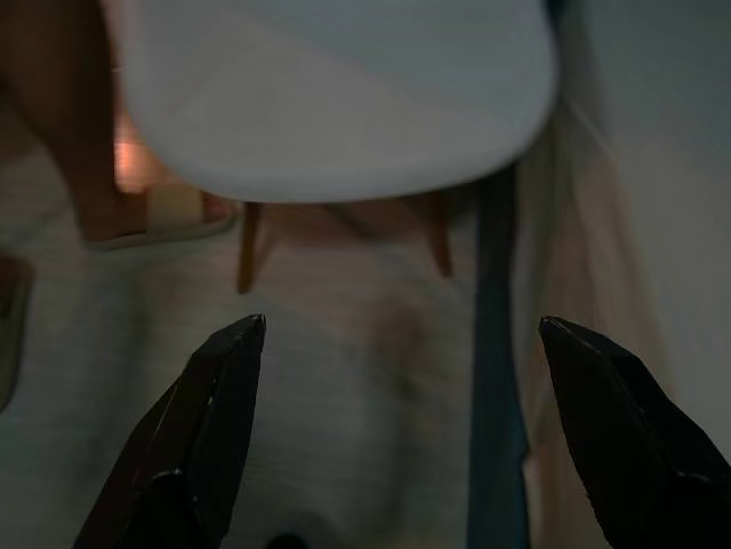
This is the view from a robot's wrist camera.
1. Point <209, 255> or point <664, 480>: which one is farther away from the camera?
A) point <209, 255> B) point <664, 480>
A
2. Depth-wise, how much farther is point <457, 334> than point <214, 367>?
A) 74.9 cm B) 43.0 cm
A
3. depth of point <40, 415>
A) 44.4 cm B) 75.8 cm
B
4. For this image, determine the depth of point <98, 289>.
A) 171.4 cm B) 83.2 cm C) 246.1 cm D) 119.4 cm
B
5. For the log: distance between point <40, 415> and point <98, 289>?
A) 33.4 cm B) 14.8 cm C) 22.2 cm D) 9.8 cm
C
6. Compute the depth of point <216, 235> in camera coordinates.
A) 87.3 cm B) 171.7 cm C) 665.1 cm D) 338.0 cm
A
